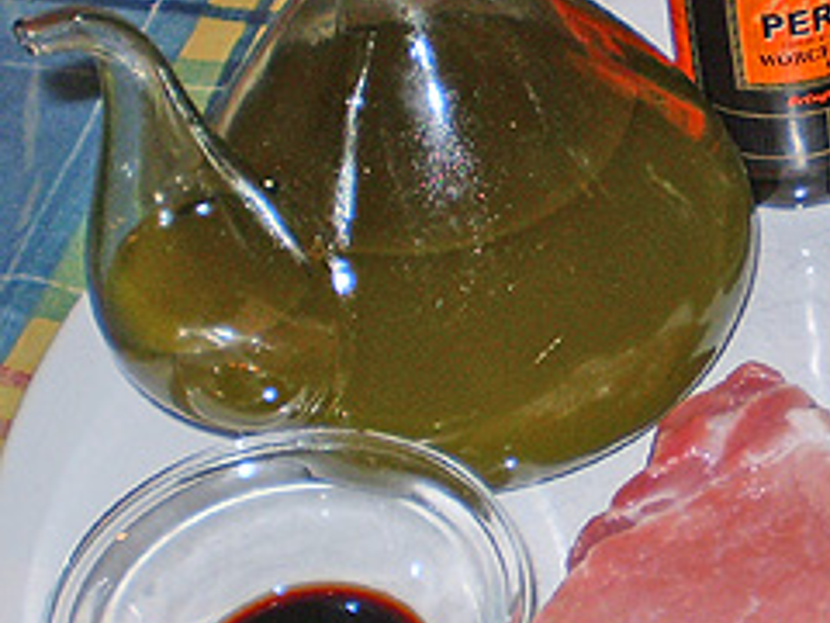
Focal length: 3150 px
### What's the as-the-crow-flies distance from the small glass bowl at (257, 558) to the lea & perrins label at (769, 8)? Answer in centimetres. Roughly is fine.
14

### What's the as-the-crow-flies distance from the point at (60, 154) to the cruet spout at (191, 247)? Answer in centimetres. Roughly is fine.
15

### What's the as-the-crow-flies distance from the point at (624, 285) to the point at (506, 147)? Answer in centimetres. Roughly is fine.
3

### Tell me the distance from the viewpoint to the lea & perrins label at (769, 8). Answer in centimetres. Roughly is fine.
59

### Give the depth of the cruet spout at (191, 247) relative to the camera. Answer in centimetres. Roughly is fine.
55

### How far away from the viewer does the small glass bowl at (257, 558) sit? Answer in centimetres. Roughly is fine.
58

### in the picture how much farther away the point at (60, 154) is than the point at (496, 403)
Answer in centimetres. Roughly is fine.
12

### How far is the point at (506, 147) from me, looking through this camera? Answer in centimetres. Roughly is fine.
55

